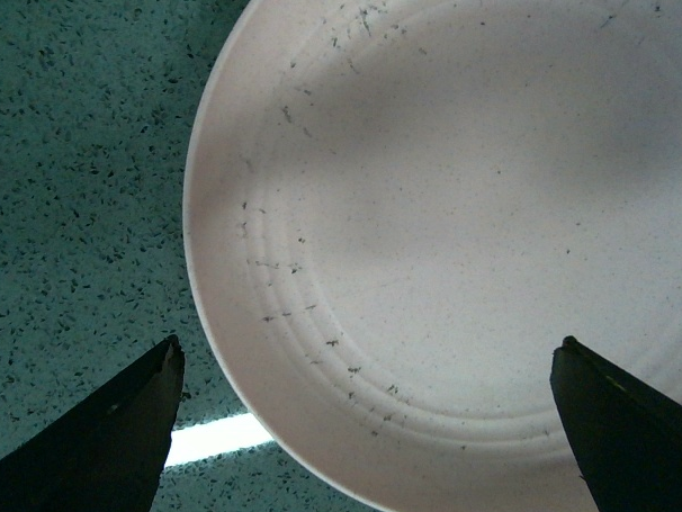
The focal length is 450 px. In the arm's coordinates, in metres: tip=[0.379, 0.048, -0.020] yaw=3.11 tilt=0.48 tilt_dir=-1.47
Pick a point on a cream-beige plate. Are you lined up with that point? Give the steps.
Cream-beige plate: pixel (436, 179)
Spot straight below the gripper: (360, 306)
Error right in the image ~ 0.027 m
Error up in the image ~ 0.048 m
Image right, in the arm's axes = (cos(yaw), sin(yaw)) = (cos(3.11), sin(3.11)) = (-1.000, 0.032)
Image up, in the arm's axes = (-sin(yaw), cos(yaw)) = (-0.032, -1.000)
Move = error right * image right + error up * image up = 0.027 * (-1.000, 0.032) + 0.048 * (-0.032, -1.000) = (-0.029, -0.047) m
Target = tip + move = (0.379, 0.048) + (-0.029, -0.047) = (0.350, 0.001) m
Length of the move = sqrt((-0.029)**2 + (-0.047)**2) = 0.055 m
Lined up (within 0.02 m)? 0.055 >= 0.02, so no
